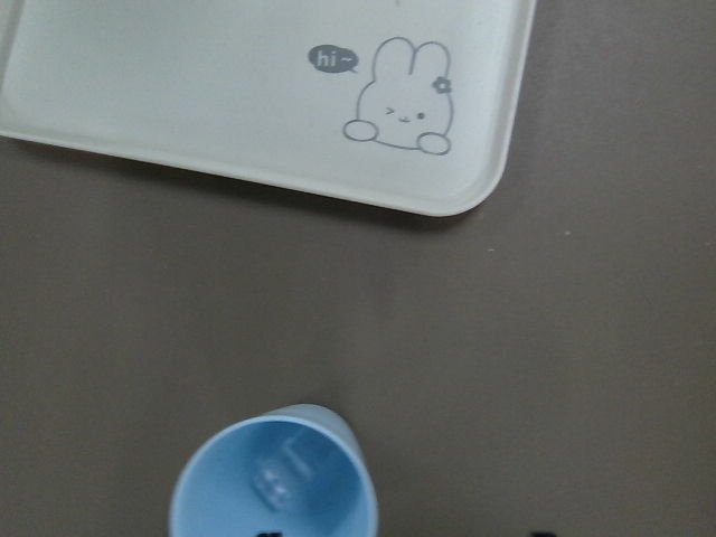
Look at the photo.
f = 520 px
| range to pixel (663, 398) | 271 mm |
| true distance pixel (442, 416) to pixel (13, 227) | 262 mm |
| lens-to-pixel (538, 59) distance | 287 mm |
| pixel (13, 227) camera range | 293 mm |
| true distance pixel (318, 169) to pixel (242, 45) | 85 mm |
